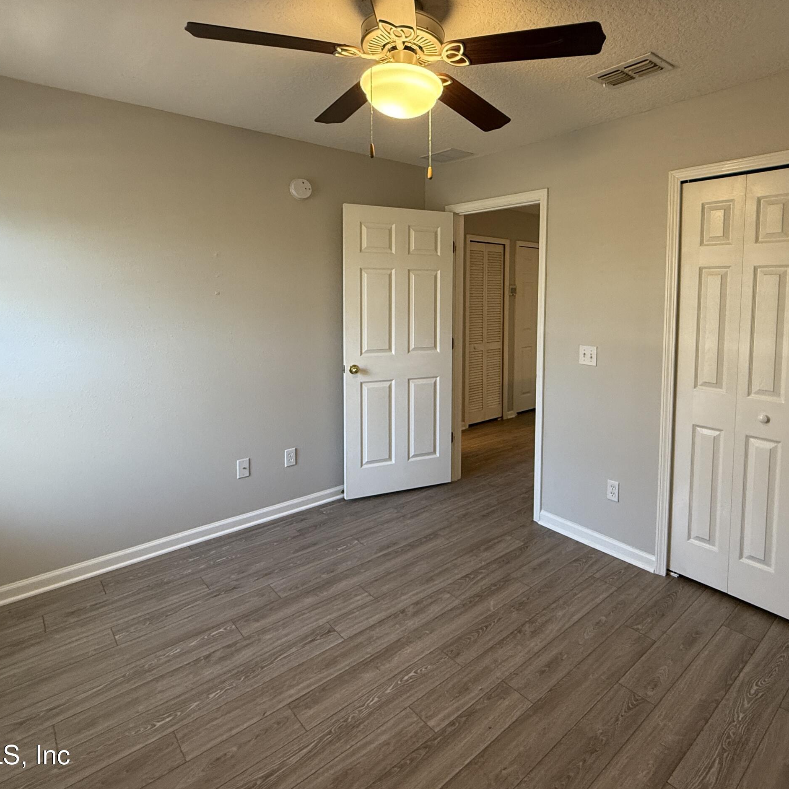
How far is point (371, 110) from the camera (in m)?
1.580
